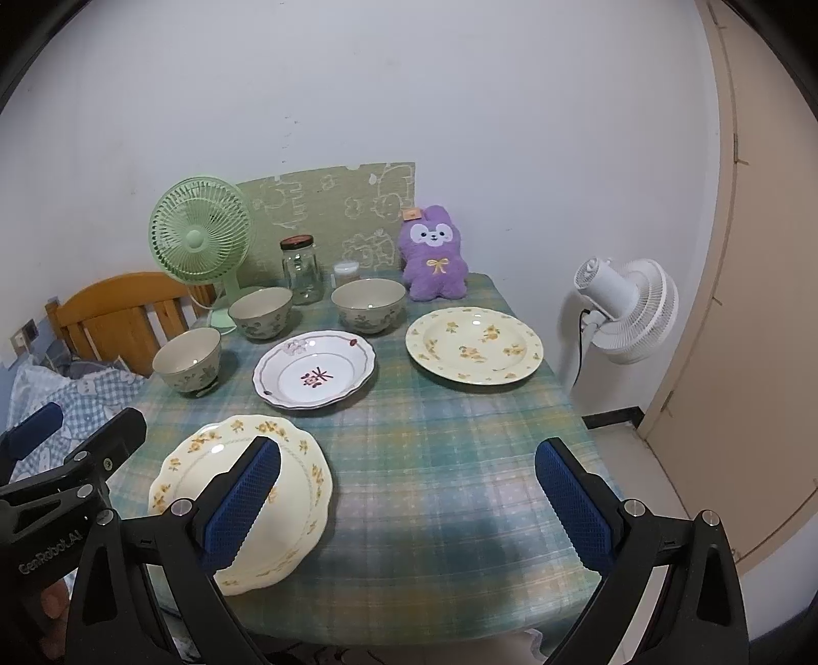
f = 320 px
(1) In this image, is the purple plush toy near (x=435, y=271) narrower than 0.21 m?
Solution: Yep
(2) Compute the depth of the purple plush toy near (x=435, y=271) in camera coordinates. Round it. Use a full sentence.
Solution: As far as I can tell, the purple plush toy near (x=435, y=271) is 0.63 m from the camera.
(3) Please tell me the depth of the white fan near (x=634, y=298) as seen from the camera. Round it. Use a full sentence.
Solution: The camera is separated from the white fan near (x=634, y=298) by 0.62 m.
